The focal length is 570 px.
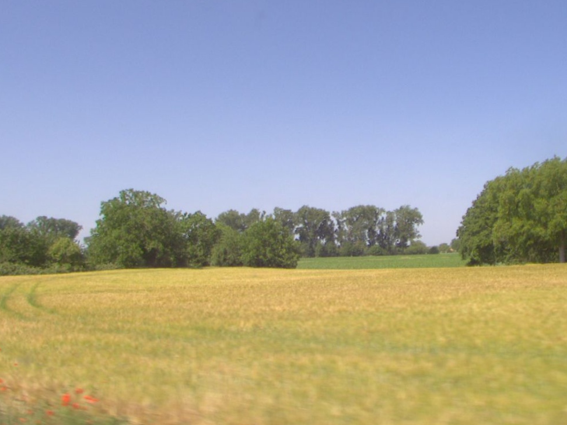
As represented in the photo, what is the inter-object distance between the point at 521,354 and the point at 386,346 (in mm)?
2949

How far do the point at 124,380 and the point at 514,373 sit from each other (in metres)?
5.97

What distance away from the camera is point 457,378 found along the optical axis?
319 inches

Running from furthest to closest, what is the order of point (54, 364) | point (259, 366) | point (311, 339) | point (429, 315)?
point (429, 315)
point (311, 339)
point (54, 364)
point (259, 366)

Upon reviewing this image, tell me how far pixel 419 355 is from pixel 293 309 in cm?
1088

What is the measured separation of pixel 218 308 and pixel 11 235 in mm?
67426

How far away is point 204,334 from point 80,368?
5565 millimetres

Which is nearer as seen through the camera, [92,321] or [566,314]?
[566,314]

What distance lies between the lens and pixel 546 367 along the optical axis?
29.2ft

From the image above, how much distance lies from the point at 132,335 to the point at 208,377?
5.56 meters

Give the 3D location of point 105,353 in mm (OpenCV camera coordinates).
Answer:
(-3840, 2916, 12306)

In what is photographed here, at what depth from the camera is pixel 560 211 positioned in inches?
2954

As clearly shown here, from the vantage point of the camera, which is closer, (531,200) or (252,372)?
(252,372)

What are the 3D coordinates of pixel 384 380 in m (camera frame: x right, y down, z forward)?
(1.58, 2.53, 8.70)

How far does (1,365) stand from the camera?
1041 cm

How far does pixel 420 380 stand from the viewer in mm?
8185

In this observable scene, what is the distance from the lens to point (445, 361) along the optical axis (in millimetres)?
9348

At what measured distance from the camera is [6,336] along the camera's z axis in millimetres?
16825

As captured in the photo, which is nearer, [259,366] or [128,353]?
[259,366]

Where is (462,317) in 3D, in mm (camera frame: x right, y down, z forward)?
(5065, 2833, 15710)

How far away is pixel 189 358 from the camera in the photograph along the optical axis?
37.3 ft

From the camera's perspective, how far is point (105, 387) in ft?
26.6

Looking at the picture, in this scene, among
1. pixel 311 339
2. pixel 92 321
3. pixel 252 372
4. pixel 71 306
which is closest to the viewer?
pixel 252 372
